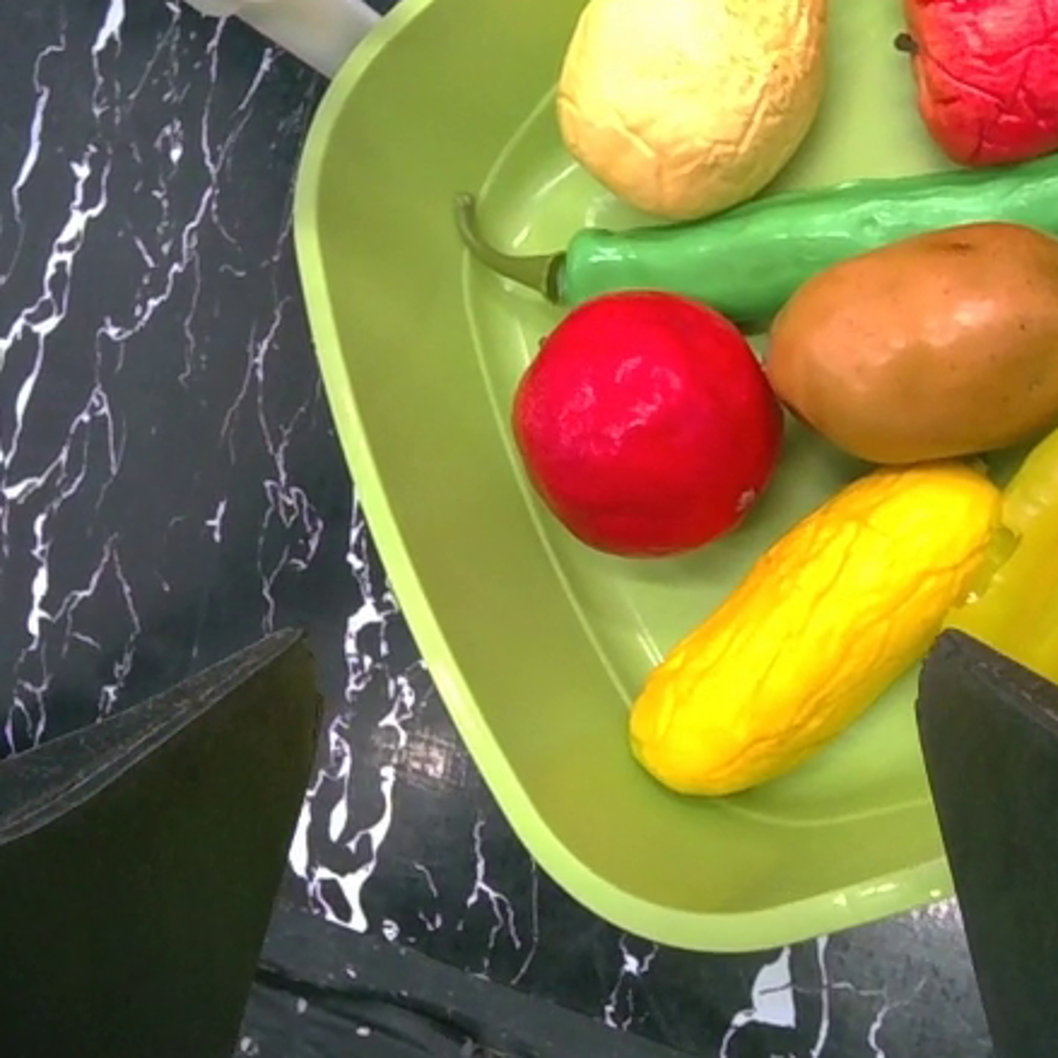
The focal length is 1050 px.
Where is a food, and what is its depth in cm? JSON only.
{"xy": [644, 401], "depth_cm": 26.8}
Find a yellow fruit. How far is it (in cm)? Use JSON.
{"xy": [692, 63], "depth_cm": 27.7}
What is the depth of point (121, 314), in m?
0.446
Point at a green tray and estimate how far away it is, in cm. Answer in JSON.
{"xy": [772, 866], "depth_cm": 26.0}
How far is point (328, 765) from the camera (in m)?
0.378
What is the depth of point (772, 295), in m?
0.303
